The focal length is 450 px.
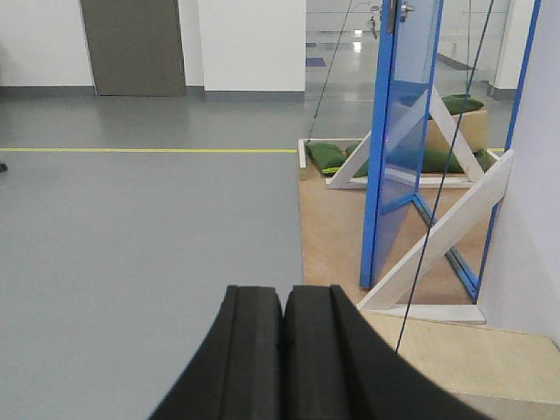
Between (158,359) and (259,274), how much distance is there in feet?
1.719

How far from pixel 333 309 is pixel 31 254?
212.0 centimetres

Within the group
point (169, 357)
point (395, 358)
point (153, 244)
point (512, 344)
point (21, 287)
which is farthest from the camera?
point (153, 244)

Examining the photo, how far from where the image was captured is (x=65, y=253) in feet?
6.363

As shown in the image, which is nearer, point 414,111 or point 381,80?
point 381,80

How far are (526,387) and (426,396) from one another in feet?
3.288

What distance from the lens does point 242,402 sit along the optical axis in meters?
0.077

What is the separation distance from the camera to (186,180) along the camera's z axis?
8.687 feet

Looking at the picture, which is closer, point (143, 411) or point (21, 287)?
point (143, 411)

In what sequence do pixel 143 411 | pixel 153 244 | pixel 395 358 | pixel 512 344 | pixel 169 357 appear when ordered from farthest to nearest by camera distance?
pixel 153 244 → pixel 169 357 → pixel 143 411 → pixel 512 344 → pixel 395 358

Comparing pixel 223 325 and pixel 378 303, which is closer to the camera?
pixel 223 325

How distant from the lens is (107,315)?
1.573 m

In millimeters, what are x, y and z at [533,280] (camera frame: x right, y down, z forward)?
(635, 177, 1147)

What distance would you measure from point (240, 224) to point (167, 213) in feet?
1.272

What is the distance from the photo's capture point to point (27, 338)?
4.837ft

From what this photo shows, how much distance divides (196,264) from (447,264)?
100.6 cm

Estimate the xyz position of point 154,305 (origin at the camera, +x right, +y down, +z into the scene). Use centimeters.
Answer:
(-44.4, 33.6, 161.6)

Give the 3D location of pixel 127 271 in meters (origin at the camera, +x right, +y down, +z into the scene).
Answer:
(-0.605, 0.243, 1.813)

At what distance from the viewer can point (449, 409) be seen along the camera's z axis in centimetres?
7.1

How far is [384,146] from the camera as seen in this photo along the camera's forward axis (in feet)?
4.588

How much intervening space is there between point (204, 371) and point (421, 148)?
234.9cm

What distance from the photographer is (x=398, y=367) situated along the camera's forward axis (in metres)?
0.084

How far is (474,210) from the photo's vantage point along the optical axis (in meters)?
1.321
